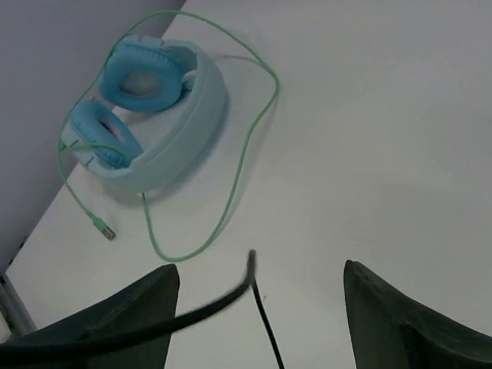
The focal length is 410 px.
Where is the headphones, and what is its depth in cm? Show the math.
Location: (150, 74)
Edge pixels: (105, 179), (195, 44)
Size in pixels = sqrt((195 - 105)^2 + (179 - 44)^2) = 162 px
True size ≈ 17.6 cm
Depth = focal length * true size / size in pixels = 410 * 17.6 / 162 = 44.5 cm
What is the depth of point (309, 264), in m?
0.317
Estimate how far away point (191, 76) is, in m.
0.498
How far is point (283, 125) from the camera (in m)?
0.396
